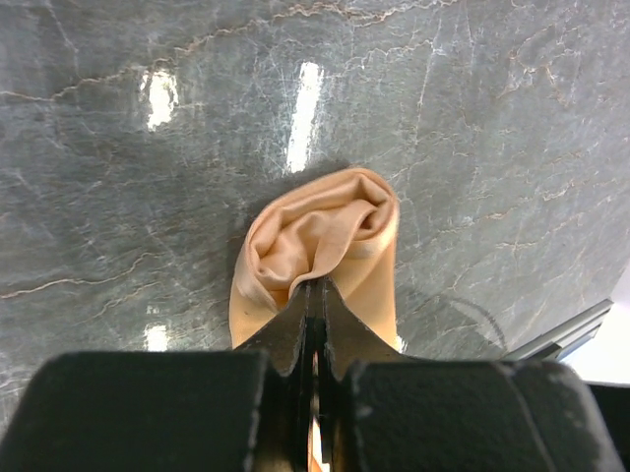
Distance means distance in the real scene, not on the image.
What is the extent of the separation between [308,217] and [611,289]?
62.2 centimetres

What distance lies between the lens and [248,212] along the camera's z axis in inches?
5.38

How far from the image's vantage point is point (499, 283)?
11.93 inches

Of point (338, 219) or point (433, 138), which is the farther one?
point (433, 138)

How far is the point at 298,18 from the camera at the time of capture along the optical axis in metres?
0.116

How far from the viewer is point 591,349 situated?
66.6 cm

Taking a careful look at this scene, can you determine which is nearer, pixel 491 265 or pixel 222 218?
pixel 222 218

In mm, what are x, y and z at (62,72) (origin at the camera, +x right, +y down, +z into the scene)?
(-60, -39, 89)

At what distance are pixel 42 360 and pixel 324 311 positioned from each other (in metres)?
0.088

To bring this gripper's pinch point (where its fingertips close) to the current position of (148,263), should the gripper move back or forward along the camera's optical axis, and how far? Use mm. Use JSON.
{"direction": "back", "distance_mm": 26}

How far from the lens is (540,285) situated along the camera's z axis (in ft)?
1.197

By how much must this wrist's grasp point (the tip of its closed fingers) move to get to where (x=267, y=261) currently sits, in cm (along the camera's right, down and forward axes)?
(-1.8, -1.0, -0.5)

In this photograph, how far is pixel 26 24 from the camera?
82 millimetres

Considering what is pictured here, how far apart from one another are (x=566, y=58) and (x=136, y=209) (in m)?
0.238

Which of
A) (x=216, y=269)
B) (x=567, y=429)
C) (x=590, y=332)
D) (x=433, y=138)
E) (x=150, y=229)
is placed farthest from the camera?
(x=590, y=332)

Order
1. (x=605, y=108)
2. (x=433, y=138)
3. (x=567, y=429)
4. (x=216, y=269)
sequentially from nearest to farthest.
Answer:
(x=567, y=429)
(x=216, y=269)
(x=433, y=138)
(x=605, y=108)

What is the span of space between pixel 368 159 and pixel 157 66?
0.087 metres

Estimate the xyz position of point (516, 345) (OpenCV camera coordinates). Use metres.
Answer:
(0.208, 0.115, 0.407)

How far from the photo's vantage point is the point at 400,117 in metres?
0.159

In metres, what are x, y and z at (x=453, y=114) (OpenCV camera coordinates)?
(0.062, -0.057, 0.179)

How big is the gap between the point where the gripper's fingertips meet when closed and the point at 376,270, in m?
0.035

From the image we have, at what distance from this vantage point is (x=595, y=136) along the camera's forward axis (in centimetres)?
28.7

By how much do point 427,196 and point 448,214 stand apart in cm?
2.7

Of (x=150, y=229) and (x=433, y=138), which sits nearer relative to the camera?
(x=150, y=229)

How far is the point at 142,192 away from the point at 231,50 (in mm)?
48

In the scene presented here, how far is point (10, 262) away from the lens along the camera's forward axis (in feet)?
0.328

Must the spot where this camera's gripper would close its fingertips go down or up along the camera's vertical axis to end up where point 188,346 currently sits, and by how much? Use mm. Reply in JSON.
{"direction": "down", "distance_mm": 23}
